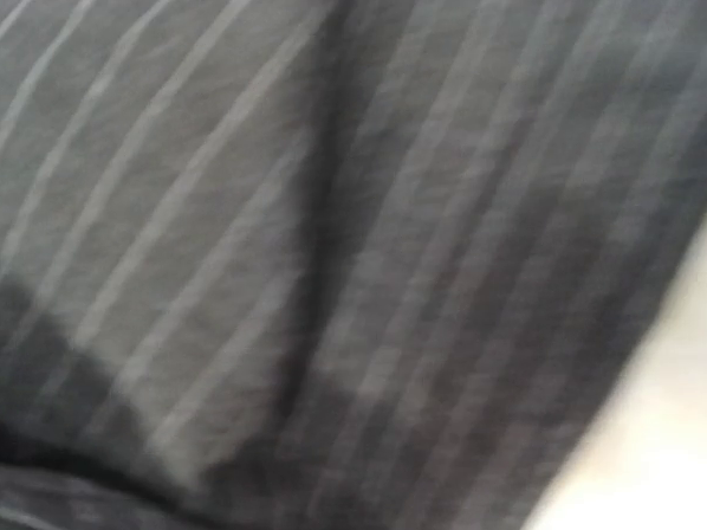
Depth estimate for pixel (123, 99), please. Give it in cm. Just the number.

13.7

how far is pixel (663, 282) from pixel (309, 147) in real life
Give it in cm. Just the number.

8.4

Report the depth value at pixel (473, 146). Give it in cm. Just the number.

12.9

